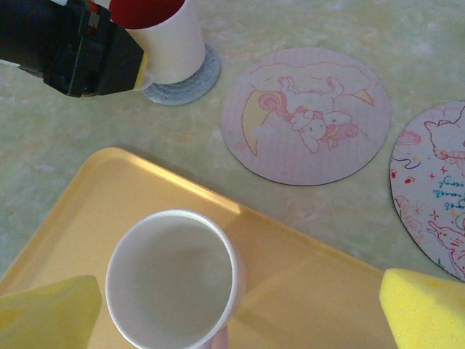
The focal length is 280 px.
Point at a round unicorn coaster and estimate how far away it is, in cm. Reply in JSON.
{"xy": [305, 117], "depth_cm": 30.7}
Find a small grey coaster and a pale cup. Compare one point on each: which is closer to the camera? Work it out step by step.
Small grey coaster: pixel (195, 81), depth ≈ 34.7 cm
Pale cup: pixel (172, 279), depth ≈ 24.5 cm
Comparison: 24.5 < 34.7
Closer: pale cup
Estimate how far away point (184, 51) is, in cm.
29.4
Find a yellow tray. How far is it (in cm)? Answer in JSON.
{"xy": [312, 291], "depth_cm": 24.1}
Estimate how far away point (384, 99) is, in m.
0.30
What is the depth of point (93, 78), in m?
0.23
